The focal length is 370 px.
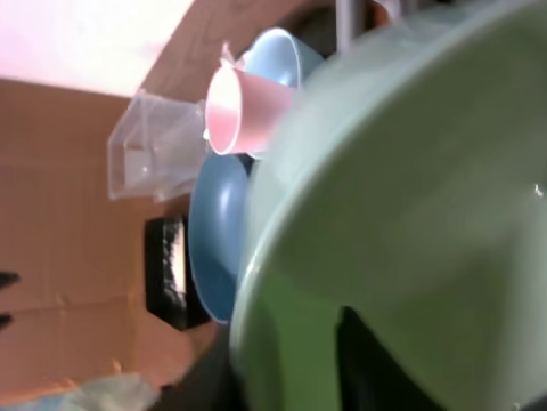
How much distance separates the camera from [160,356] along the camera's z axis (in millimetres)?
847

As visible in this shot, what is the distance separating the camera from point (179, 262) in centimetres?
71.1

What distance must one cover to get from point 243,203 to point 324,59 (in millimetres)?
212

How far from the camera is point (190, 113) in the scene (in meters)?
0.601

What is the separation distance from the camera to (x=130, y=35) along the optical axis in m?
0.811

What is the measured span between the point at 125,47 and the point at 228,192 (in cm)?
57.4

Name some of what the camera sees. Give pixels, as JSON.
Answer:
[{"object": "bowl", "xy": [464, 194]}]

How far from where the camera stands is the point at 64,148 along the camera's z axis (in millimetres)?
1065

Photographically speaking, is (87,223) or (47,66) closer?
(47,66)

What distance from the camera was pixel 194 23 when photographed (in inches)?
26.46

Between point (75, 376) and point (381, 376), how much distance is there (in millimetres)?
1197

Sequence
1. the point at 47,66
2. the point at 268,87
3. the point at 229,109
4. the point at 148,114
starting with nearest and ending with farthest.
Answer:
1. the point at 268,87
2. the point at 229,109
3. the point at 148,114
4. the point at 47,66

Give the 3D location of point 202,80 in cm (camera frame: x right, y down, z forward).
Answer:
(-12.1, -21.3, 63.5)

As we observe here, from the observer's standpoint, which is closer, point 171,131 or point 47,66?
point 171,131

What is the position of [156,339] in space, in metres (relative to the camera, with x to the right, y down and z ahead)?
(-0.269, 0.311, 0.868)

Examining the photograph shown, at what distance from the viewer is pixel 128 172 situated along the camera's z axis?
2.633ft

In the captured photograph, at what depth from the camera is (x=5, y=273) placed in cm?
57.0

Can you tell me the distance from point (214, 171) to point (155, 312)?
407 mm
